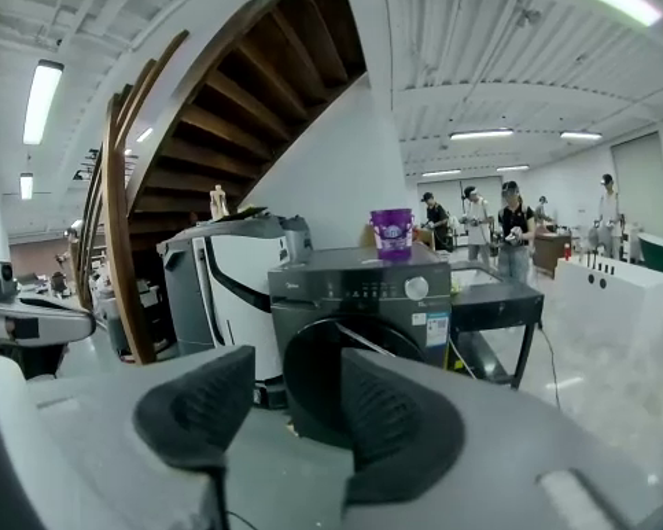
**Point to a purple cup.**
column 393, row 231

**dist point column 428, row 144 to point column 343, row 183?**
They're about 114.8 inches apart.

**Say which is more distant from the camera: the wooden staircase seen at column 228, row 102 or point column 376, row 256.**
The wooden staircase seen at column 228, row 102, it's more distant.

